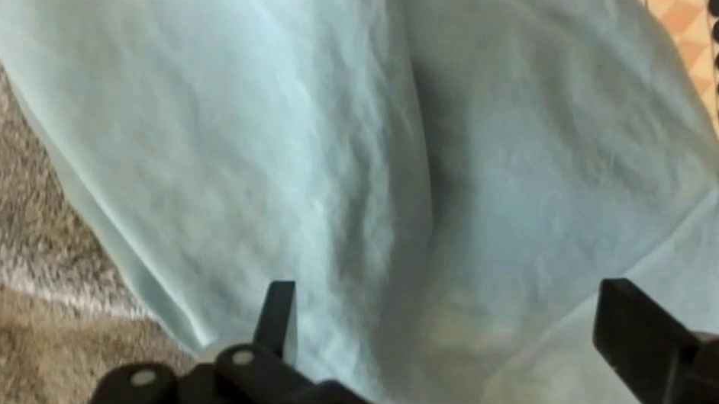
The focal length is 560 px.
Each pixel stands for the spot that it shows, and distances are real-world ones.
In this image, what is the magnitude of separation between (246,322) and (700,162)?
233 mm

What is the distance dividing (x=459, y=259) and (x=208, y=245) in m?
0.12

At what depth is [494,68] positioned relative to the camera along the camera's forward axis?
228mm

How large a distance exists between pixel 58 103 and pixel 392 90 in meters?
0.10

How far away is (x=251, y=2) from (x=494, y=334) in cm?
19.2

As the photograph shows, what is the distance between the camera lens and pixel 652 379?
0.13 meters

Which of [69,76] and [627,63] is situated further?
[627,63]

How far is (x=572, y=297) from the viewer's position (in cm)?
27.8

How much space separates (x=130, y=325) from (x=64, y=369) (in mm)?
31

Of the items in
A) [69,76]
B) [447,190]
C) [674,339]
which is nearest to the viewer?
[674,339]

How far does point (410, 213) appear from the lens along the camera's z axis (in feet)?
0.69

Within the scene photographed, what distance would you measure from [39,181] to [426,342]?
0.18 meters

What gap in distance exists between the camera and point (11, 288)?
0.582 ft

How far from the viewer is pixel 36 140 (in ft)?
0.63

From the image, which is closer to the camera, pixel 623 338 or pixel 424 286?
pixel 623 338

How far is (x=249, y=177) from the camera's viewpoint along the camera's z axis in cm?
18.5

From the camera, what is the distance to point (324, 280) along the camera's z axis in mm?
197

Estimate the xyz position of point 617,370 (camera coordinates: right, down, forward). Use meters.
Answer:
(0.069, 0.045, 0.149)

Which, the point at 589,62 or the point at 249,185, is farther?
the point at 589,62

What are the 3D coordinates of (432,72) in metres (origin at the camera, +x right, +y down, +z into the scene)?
(0.028, -0.050, 0.218)

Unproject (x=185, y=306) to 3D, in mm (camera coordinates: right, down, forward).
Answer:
(-60, 36, 189)

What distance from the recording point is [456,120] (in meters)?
0.23

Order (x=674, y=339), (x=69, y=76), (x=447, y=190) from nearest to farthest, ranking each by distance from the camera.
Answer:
1. (x=674, y=339)
2. (x=69, y=76)
3. (x=447, y=190)
